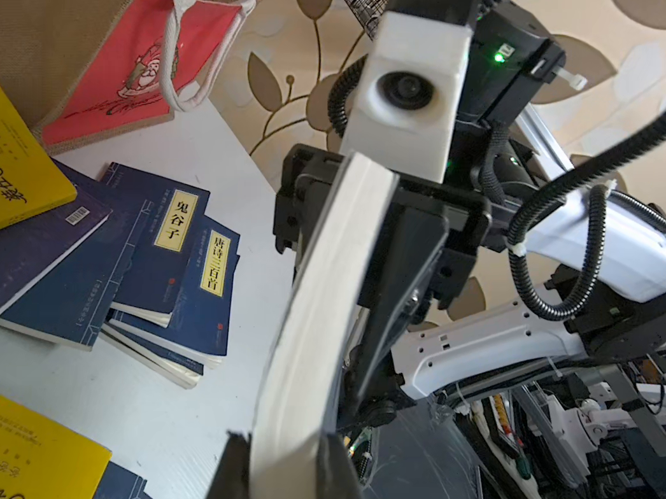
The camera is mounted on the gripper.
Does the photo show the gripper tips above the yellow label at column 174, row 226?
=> no
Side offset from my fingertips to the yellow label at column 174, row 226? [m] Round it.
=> 0.13 meters to the left
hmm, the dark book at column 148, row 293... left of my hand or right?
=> left
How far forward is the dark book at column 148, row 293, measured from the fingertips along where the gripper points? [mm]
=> 294 millimeters
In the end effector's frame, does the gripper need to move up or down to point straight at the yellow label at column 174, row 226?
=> down
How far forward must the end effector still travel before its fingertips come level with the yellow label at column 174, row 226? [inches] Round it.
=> 15 inches
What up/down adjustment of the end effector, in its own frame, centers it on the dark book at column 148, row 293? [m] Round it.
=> 0.18 meters down
